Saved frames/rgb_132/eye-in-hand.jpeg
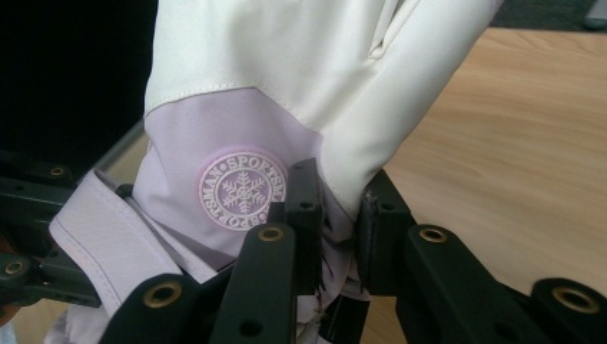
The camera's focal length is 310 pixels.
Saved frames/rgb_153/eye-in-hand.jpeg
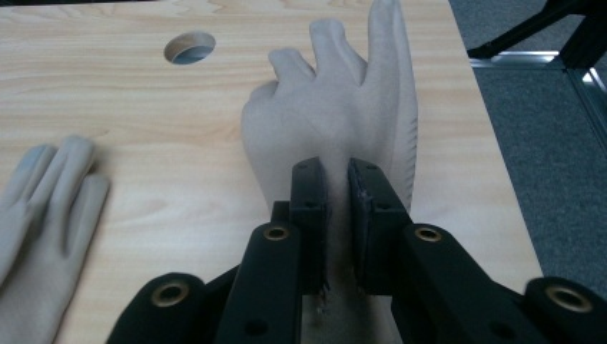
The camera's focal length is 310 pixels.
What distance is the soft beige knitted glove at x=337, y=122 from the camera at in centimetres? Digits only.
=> 14.3
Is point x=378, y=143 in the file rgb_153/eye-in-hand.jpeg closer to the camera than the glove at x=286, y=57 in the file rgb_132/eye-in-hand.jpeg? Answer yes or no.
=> No.
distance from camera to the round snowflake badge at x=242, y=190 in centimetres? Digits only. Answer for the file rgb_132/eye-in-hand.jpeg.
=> 9.3
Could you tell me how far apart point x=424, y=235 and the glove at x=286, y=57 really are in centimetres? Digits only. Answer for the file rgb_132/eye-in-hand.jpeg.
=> 5.9
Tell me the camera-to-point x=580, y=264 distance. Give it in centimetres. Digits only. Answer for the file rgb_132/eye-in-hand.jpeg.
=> 20.6
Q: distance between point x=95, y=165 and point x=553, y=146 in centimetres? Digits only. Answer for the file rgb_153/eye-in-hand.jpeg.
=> 113.4
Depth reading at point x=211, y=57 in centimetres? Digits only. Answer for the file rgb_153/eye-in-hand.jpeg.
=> 28.5
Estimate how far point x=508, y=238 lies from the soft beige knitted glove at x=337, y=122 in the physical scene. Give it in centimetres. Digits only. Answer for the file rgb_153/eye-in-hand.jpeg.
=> 12.5
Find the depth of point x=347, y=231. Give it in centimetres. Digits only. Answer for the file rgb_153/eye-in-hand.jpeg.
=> 9.7
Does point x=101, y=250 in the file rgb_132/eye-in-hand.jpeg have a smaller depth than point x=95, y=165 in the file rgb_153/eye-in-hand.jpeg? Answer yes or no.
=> Yes.
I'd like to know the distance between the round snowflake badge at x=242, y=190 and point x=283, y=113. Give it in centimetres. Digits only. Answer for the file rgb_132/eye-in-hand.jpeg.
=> 2.6
